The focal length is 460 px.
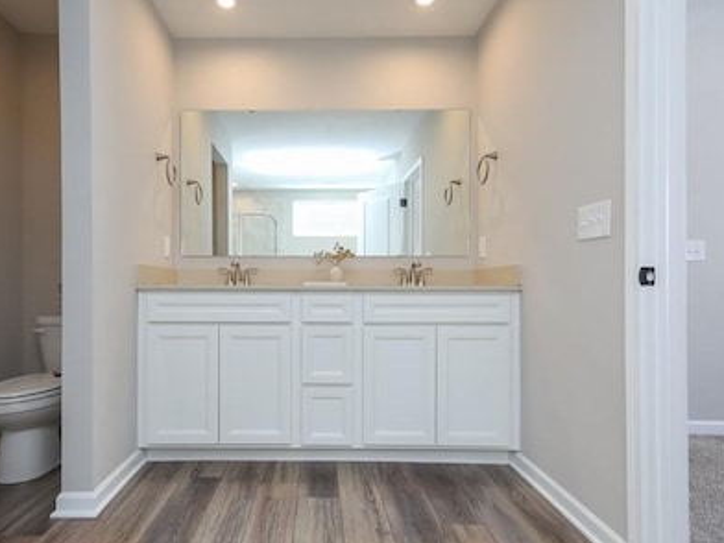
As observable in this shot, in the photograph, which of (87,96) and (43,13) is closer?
(87,96)

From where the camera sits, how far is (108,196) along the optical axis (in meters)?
1.82

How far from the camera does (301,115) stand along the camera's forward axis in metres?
2.84

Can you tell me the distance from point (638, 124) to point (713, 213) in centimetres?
201

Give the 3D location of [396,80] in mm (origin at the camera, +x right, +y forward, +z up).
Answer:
(183, 2895, 1150)

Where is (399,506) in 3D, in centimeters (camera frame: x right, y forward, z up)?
(14, 182, -93)

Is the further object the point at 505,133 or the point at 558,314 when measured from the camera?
the point at 505,133

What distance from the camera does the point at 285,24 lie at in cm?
266

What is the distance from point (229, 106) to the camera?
2769 mm

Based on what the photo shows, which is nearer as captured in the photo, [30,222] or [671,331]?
[671,331]

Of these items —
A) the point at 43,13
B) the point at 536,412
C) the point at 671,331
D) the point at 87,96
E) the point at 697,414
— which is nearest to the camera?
the point at 671,331

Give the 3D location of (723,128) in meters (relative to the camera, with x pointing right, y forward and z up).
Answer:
(2.09, 3.00, 0.83)

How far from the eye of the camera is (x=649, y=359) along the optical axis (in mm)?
1410

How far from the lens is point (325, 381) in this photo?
2216mm

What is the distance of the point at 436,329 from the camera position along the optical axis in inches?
89.7

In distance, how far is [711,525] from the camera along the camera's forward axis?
1.79 metres

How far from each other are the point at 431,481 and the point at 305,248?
147 centimetres

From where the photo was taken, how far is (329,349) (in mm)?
2234

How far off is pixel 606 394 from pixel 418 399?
0.87 metres

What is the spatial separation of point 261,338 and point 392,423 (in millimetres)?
753

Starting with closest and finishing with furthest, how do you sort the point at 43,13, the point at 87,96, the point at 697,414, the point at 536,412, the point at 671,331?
the point at 671,331 → the point at 87,96 → the point at 536,412 → the point at 43,13 → the point at 697,414

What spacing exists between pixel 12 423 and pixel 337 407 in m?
1.43

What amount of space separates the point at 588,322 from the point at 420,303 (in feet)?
2.53
